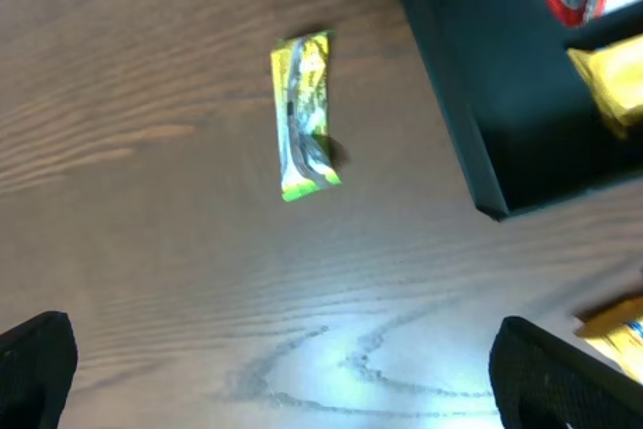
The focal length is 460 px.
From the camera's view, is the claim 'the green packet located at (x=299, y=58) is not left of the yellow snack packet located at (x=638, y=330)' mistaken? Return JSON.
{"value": "yes"}
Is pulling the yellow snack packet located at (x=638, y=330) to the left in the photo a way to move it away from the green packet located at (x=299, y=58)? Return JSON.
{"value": "no"}
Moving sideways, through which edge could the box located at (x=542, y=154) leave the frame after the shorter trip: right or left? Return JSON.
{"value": "right"}
